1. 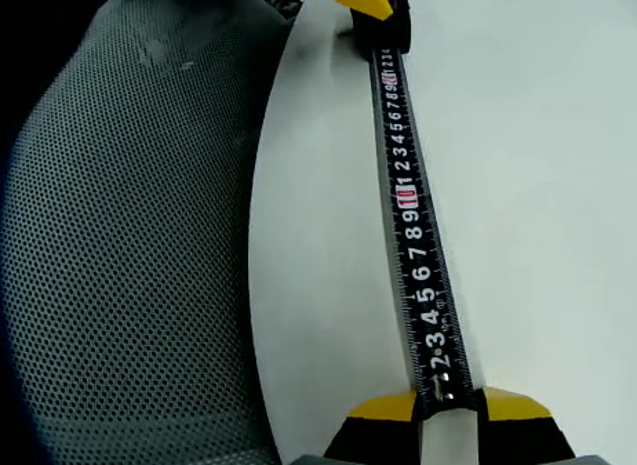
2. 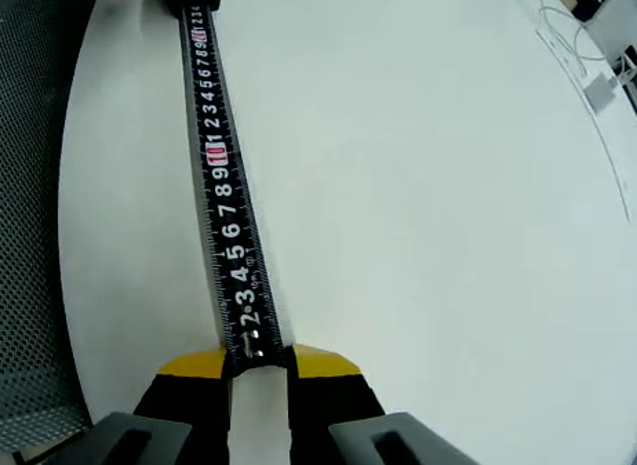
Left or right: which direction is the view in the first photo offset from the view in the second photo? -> left
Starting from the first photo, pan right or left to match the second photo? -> right
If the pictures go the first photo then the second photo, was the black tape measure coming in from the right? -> yes
